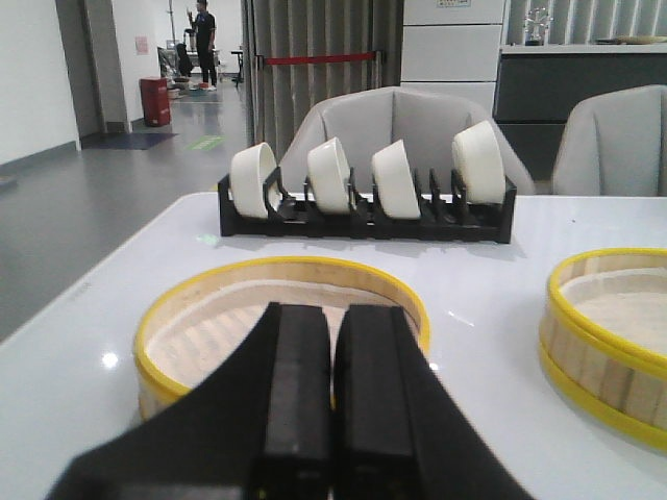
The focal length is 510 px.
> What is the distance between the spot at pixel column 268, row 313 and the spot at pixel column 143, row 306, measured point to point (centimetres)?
Roughly 47.2 cm.
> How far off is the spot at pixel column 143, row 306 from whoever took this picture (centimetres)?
Roughly 53.8 cm.
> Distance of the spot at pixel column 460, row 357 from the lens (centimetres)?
Roughly 44.8 cm.
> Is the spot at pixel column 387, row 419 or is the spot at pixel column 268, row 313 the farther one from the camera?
The spot at pixel column 268, row 313.
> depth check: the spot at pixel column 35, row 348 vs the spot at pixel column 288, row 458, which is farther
The spot at pixel column 35, row 348.
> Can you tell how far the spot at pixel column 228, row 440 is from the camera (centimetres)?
Roughly 7.0 cm.
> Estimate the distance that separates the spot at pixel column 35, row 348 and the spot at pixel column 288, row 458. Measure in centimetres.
Roughly 48.3 cm.
